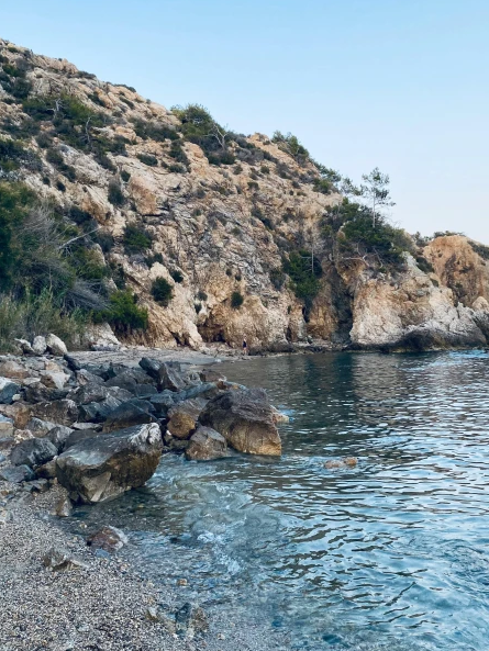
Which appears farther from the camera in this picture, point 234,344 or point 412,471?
point 234,344

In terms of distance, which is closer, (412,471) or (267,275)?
(412,471)

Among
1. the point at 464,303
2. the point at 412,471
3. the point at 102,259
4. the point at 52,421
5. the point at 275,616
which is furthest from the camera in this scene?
the point at 464,303

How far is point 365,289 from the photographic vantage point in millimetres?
59545

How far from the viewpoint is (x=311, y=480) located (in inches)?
453

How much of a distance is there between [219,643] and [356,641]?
1.44 meters

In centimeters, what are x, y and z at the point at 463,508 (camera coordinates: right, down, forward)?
(391, 328, 960)

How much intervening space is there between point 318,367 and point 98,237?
2238 centimetres

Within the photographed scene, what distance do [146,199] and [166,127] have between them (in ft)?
67.6

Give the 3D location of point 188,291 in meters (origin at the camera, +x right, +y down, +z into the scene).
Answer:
(-5.31, -3.24, 51.61)

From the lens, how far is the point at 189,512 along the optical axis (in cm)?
972

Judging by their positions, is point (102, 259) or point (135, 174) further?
point (135, 174)

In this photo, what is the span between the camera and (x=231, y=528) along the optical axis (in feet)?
29.1

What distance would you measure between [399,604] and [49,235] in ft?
109

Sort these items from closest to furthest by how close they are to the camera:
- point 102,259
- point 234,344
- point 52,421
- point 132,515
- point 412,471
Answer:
1. point 132,515
2. point 412,471
3. point 52,421
4. point 102,259
5. point 234,344

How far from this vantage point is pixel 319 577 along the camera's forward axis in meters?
7.04

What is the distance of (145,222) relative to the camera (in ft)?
174

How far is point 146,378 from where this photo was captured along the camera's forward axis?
21802 millimetres

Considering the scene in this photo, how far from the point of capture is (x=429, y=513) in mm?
9396

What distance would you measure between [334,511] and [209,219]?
5077cm

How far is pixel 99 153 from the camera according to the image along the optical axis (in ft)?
180

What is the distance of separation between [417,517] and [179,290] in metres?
42.1

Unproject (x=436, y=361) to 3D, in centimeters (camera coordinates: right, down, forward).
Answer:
(1432, 269, 3999)
